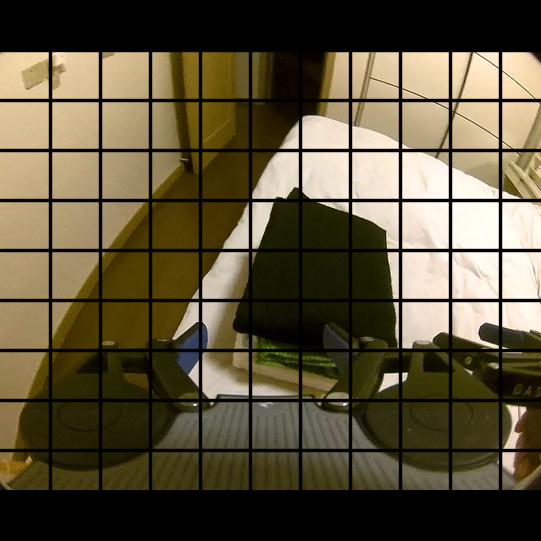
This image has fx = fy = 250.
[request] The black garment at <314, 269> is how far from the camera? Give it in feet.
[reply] 1.1
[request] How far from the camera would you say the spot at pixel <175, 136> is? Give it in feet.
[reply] 5.5
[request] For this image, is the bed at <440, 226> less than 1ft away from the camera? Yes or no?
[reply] no
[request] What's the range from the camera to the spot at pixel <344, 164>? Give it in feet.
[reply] 2.8
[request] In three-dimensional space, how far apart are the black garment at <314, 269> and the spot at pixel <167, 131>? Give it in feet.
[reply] 5.7
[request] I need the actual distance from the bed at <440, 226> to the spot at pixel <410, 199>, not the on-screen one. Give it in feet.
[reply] 0.5
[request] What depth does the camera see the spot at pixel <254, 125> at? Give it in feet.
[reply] 8.7
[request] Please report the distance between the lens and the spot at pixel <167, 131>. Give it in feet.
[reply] 5.0
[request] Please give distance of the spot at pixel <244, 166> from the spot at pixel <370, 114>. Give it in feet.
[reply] 4.1
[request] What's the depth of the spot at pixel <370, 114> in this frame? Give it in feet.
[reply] 6.0
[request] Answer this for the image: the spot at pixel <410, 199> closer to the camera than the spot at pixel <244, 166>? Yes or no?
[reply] yes
